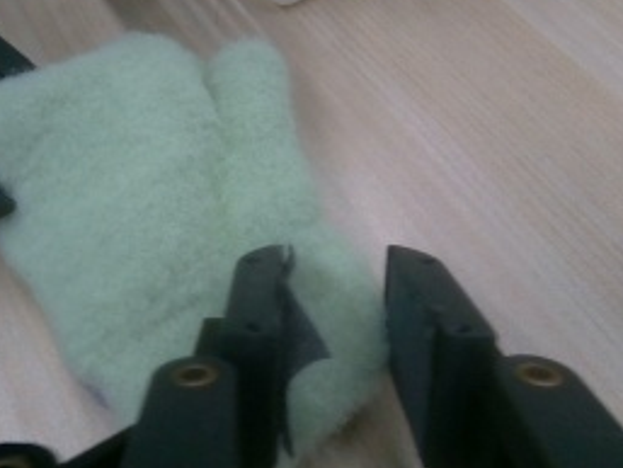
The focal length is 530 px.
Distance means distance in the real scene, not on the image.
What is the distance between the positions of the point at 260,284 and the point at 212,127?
0.04m

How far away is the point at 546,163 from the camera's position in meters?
0.14

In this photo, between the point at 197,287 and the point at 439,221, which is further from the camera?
the point at 439,221

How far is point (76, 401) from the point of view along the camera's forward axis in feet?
0.38

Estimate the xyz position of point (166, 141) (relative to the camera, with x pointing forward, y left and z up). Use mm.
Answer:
(98, 27, 17)

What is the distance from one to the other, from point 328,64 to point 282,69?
43 millimetres

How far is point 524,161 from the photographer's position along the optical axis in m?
0.14

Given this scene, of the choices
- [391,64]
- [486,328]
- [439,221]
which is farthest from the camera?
[391,64]

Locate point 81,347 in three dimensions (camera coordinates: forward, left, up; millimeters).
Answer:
(90, 40, -20)

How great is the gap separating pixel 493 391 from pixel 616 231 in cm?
8.0

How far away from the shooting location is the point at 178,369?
0.210 ft

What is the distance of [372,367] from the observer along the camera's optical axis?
89 millimetres

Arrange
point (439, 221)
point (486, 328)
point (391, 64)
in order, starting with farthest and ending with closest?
point (391, 64)
point (439, 221)
point (486, 328)

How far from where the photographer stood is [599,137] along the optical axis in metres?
0.14

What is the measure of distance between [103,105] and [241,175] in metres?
0.03

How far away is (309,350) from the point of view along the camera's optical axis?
0.08 meters

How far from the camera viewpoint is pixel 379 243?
129 mm

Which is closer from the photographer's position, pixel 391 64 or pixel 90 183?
pixel 90 183

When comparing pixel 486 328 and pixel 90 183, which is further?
pixel 90 183

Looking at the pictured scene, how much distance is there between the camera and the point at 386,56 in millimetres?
155

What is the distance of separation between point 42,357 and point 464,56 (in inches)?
5.39

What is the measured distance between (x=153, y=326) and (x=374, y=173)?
73 mm

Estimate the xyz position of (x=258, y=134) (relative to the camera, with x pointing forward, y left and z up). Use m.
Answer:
(0.101, 0.010, 0.019)
